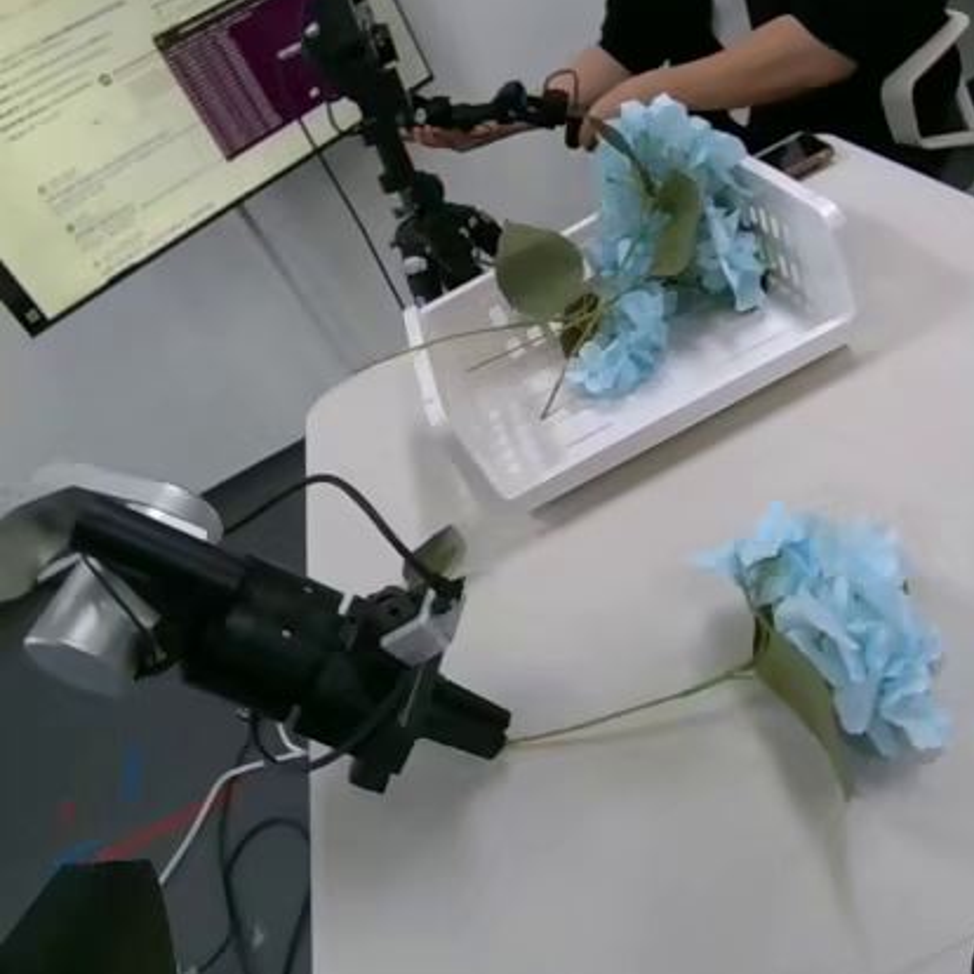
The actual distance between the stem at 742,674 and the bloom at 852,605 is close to 93 mm.
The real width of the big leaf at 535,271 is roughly 90 mm.
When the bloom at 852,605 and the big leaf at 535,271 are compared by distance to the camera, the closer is the bloom.
